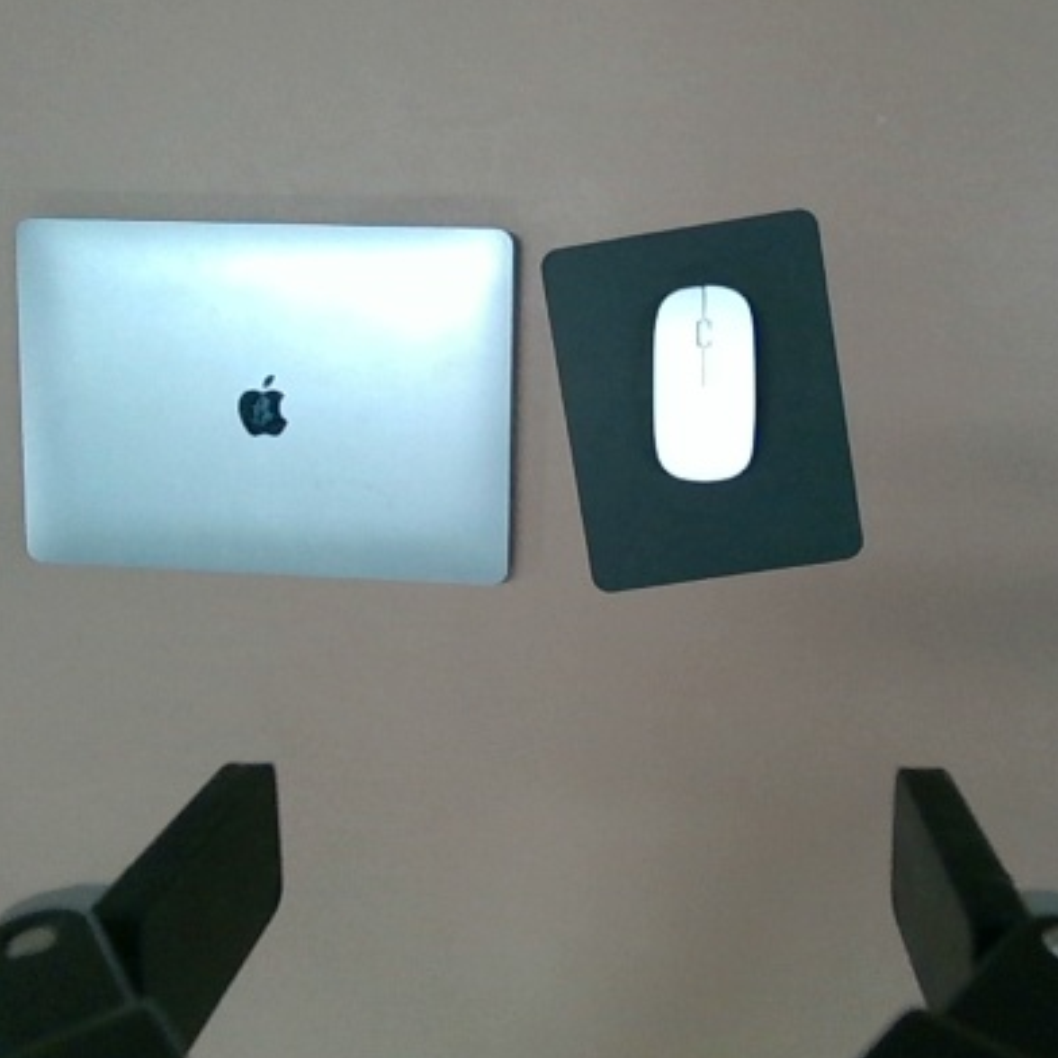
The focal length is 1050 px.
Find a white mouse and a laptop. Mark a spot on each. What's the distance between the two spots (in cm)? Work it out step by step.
White mouse: at (705, 333), depth: about 60.0 cm
Laptop: at (255, 395), depth: about 62.7 cm
Offset in the image plane: about 27.1 cm
Depth offset = 62.7 - 60.0 = 2.7 cm
Distance = sqrt(offset in the image plane^2 + depth offset^2) = sqrt(27.1^2 + 2.7^2) = 27.2 cm
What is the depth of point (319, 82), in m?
0.615
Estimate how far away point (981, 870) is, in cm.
12.0
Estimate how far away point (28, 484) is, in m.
0.643
